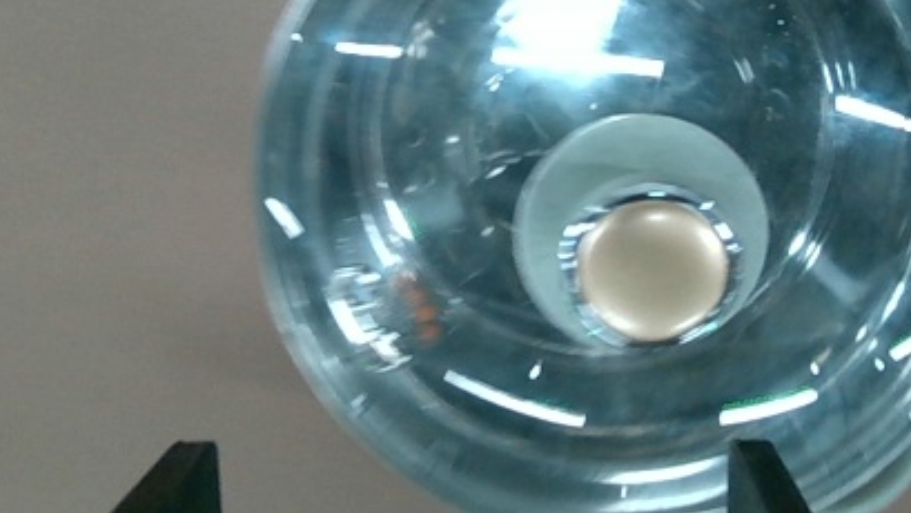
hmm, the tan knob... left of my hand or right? right
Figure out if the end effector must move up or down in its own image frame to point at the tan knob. up
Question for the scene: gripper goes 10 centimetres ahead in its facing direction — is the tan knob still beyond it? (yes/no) no
